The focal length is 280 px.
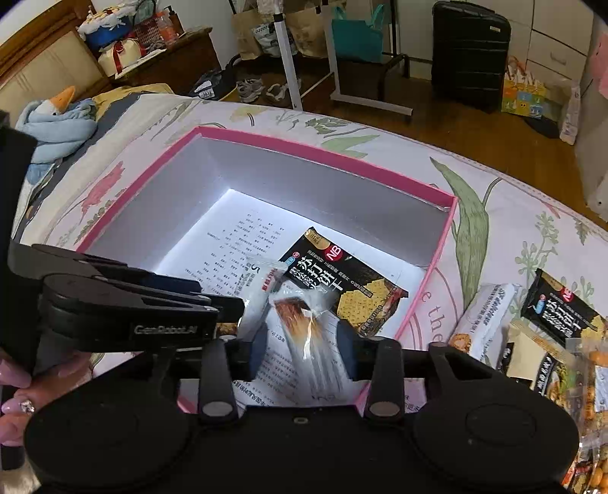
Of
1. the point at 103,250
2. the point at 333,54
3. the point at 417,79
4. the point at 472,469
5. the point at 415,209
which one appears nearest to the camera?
the point at 472,469

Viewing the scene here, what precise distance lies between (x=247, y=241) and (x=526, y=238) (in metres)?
0.331

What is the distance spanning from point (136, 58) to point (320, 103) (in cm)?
86.7

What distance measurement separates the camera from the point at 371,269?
0.260 m

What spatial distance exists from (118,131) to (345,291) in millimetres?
781

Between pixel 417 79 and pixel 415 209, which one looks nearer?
pixel 415 209

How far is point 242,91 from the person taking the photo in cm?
131.4

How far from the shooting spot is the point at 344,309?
0.808 feet

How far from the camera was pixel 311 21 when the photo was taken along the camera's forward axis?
0.979 meters

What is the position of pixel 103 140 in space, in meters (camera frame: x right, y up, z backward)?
(-0.571, 0.363, -0.626)

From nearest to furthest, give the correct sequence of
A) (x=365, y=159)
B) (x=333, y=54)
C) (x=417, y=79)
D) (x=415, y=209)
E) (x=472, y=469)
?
1. (x=472, y=469)
2. (x=415, y=209)
3. (x=365, y=159)
4. (x=333, y=54)
5. (x=417, y=79)

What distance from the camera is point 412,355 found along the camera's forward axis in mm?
91

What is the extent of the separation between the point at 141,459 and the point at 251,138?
276 mm

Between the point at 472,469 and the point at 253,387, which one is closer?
the point at 472,469

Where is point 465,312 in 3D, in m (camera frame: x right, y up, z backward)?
(0.155, -0.045, -0.230)

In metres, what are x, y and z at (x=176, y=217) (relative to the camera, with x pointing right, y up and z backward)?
(-0.152, 0.058, -0.328)

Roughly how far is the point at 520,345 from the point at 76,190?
2.787 ft

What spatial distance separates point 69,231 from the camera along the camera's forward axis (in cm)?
44.4

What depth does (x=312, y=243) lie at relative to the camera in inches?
11.25

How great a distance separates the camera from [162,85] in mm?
861

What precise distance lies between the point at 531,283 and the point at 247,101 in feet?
4.969

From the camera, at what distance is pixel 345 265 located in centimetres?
26.7
